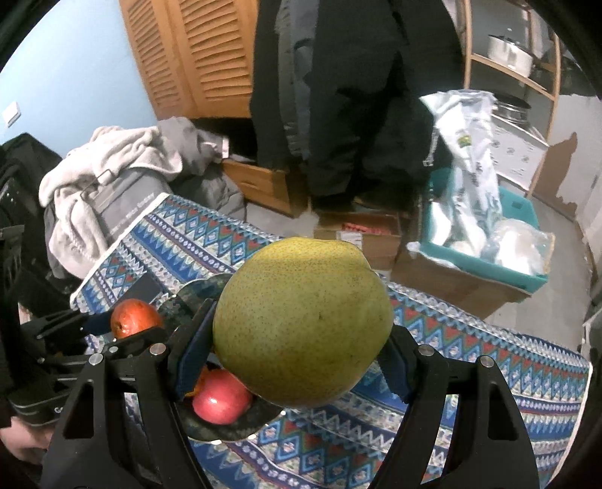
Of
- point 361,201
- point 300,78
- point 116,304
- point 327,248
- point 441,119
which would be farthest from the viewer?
point 361,201

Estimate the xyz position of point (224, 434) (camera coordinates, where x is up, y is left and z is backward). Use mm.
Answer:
(-256, 89, -223)

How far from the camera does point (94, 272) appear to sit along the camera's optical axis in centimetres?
41.0

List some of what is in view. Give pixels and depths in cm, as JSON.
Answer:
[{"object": "teal bin", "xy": [488, 266], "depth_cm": 33.3}, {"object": "big green-yellow pear", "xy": [304, 320], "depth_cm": 7.5}]

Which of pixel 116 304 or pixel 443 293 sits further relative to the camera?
pixel 443 293

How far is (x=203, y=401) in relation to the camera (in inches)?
8.16

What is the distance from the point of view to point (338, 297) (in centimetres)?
7.9

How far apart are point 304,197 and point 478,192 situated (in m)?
0.66

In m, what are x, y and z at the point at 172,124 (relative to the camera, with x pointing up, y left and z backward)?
(0.437, 0.438, -0.693)

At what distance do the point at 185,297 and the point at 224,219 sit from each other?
17.2 centimetres

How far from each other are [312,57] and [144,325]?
495 millimetres

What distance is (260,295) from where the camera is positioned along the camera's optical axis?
83 millimetres

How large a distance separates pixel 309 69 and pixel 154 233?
486 millimetres

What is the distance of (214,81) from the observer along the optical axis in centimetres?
60.2

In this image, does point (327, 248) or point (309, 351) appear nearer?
point (309, 351)

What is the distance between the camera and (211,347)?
9.2 cm

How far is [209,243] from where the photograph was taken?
1.410 feet

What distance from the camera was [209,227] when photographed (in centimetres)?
44.6
